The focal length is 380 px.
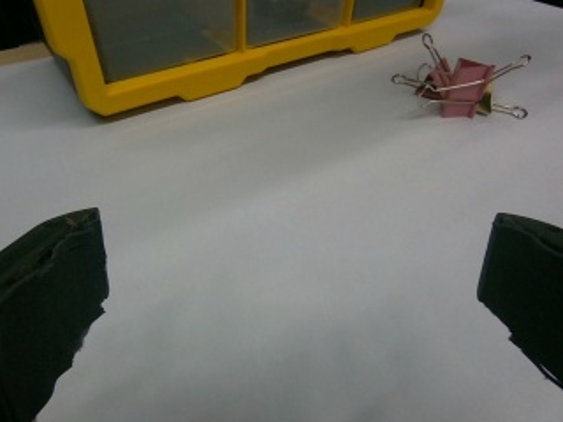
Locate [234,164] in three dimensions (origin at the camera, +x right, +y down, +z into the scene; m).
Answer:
(-0.032, -0.031, 0.256)

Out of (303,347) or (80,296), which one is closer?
(80,296)

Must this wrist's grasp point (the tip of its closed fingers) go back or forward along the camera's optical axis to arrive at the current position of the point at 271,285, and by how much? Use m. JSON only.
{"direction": "forward", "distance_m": 0.076}

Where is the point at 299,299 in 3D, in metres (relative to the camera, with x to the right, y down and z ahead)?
(0.009, 0.043, 0.186)

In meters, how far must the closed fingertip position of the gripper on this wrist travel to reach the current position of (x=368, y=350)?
0.09

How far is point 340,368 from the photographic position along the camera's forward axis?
0.16 m

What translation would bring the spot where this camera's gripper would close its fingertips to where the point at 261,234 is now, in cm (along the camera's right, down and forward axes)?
(-1.4, 0.6, 10.0)

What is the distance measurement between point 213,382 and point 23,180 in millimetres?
179

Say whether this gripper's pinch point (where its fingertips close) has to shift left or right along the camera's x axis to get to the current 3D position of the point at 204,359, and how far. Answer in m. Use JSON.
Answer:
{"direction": "left", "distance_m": 0.035}

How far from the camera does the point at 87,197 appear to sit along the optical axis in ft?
0.73

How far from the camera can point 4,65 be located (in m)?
0.33

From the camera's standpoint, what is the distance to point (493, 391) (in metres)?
0.16

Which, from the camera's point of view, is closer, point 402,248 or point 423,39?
point 402,248

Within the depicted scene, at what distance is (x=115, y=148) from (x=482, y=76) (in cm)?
27.8

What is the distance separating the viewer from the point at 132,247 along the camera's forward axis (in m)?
0.20

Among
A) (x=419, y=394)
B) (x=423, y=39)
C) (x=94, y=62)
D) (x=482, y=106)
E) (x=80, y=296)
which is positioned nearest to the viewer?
(x=80, y=296)

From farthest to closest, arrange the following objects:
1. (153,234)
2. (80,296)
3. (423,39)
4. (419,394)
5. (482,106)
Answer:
1. (423,39)
2. (482,106)
3. (153,234)
4. (419,394)
5. (80,296)

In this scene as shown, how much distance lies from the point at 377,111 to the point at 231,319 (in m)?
0.22

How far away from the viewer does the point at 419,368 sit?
167 millimetres

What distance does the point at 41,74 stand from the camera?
0.33 meters

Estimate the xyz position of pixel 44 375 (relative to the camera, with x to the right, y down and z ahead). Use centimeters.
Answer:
(-4.2, 2.9, 6.4)

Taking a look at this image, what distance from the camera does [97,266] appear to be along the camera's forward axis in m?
0.08

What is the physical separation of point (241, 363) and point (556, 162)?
263 millimetres

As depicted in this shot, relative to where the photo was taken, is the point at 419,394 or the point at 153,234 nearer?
the point at 419,394

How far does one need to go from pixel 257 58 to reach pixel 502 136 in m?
0.20

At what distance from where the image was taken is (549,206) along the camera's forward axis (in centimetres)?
24.8

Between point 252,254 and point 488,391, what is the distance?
4.74 inches
